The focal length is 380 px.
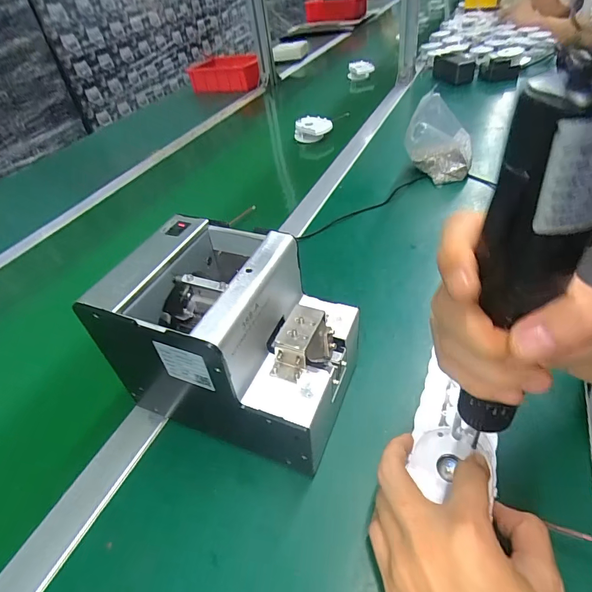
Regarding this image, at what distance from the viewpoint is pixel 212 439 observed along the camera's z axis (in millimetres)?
339

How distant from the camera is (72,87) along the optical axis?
88.14 inches

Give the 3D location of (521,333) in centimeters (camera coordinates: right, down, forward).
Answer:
(10.0, 1.6, 17.0)

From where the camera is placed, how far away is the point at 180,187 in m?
1.15

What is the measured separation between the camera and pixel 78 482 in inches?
12.94

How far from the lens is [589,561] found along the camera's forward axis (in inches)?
9.90

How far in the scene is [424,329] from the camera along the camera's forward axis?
16.38 inches

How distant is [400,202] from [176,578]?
0.56 meters

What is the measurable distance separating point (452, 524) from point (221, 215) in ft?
4.08

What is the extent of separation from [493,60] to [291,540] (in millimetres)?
1358

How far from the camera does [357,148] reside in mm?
824

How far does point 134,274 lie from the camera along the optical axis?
0.947ft

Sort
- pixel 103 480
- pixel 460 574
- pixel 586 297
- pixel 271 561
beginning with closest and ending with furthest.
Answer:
pixel 586 297 < pixel 460 574 < pixel 271 561 < pixel 103 480

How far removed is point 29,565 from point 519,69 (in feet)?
4.67

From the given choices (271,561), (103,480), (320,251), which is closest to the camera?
(271,561)

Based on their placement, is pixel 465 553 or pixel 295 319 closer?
pixel 465 553

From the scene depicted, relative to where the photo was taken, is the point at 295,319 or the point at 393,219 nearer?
the point at 295,319

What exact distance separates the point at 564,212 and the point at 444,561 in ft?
0.61

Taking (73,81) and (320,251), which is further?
(73,81)

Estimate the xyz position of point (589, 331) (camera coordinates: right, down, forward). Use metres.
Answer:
(0.121, 0.014, 0.158)

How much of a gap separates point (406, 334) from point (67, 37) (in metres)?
2.68

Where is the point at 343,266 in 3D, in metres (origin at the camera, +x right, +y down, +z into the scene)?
(0.064, -0.040, 0.520)

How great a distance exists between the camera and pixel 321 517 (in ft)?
0.95
